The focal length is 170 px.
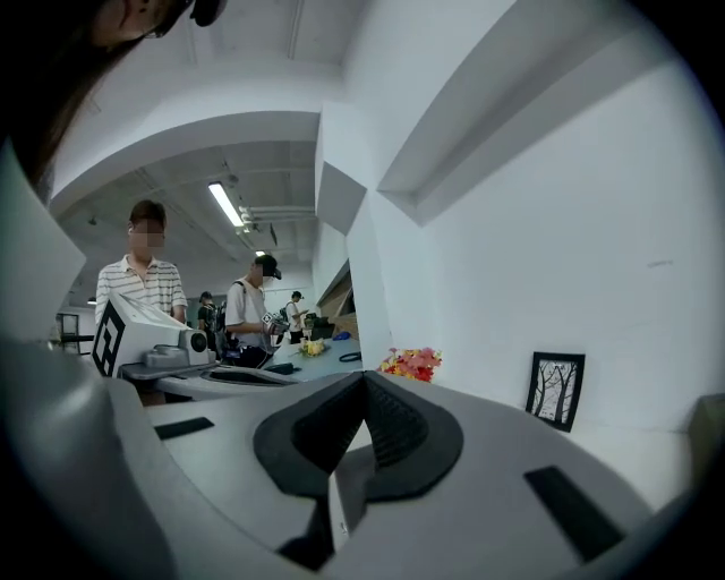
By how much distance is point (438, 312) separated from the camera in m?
0.566

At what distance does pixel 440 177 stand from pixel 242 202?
3572mm

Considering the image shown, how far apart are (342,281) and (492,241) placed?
1.816 meters

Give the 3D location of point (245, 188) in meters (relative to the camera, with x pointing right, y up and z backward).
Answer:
(-2.056, 1.720, -2.359)

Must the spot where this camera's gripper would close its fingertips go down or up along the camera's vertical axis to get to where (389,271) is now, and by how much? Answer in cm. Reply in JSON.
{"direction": "up", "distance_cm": 10.7}

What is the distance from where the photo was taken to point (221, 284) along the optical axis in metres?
4.397

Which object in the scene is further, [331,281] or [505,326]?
[331,281]

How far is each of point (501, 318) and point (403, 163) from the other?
1.727 feet

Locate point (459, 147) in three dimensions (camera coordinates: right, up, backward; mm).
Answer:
(281, 415, -383)

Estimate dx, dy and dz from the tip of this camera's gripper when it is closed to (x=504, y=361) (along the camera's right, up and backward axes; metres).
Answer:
(0.357, -0.132, -0.230)

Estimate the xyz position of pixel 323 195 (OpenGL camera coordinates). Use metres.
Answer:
(-0.192, 0.436, -0.736)

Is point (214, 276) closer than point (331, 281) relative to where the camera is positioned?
No

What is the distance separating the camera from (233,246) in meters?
4.091

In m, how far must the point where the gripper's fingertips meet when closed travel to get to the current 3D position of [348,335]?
1.903

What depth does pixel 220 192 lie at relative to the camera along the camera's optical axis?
1837 millimetres

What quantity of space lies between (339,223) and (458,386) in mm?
902

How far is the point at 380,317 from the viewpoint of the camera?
1.929ft

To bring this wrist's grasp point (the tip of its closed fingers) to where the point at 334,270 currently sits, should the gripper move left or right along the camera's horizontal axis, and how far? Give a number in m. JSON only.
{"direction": "left", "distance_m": 0.305}

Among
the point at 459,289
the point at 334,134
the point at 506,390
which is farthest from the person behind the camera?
the point at 334,134

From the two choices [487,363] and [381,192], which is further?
[381,192]

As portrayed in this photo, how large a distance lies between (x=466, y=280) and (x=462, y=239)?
0.119 metres

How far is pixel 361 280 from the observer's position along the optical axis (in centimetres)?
75.2

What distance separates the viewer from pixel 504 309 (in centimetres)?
34.4

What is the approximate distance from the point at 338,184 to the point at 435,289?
559 mm

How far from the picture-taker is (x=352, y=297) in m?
1.087

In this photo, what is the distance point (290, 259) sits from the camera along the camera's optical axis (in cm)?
504.7

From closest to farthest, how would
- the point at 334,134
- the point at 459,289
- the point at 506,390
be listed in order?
the point at 506,390, the point at 459,289, the point at 334,134
